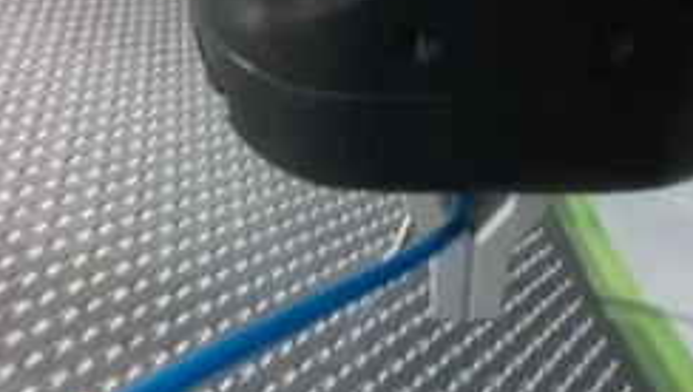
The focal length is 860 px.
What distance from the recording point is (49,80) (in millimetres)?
565

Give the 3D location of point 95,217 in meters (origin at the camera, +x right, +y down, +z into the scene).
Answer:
(-0.130, 0.012, 0.459)

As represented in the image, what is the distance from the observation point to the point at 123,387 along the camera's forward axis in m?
0.37

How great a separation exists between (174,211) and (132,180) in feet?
0.11

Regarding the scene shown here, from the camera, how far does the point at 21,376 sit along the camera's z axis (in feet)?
1.16

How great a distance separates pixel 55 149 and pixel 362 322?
201 millimetres

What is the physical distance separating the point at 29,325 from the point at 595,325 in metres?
0.34

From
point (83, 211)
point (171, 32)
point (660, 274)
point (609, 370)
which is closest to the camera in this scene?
point (83, 211)

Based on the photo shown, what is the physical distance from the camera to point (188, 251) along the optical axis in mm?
461

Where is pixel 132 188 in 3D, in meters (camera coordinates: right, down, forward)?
(-0.119, -0.004, 0.493)

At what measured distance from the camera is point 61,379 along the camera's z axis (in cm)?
36.0

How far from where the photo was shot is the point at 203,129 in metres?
0.58

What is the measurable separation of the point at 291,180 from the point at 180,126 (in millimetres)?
81

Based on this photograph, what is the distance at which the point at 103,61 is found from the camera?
0.61m

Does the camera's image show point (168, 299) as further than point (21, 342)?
Yes

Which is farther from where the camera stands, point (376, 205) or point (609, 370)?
point (376, 205)

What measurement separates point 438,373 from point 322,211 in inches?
5.65

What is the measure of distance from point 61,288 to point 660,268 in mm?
448

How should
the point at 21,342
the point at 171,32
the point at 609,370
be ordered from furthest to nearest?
the point at 171,32 > the point at 609,370 > the point at 21,342

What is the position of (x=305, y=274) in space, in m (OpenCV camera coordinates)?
(-0.023, 0.043, 0.479)

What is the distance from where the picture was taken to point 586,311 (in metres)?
0.55

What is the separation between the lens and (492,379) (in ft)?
1.50

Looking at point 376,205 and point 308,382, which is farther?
point 376,205
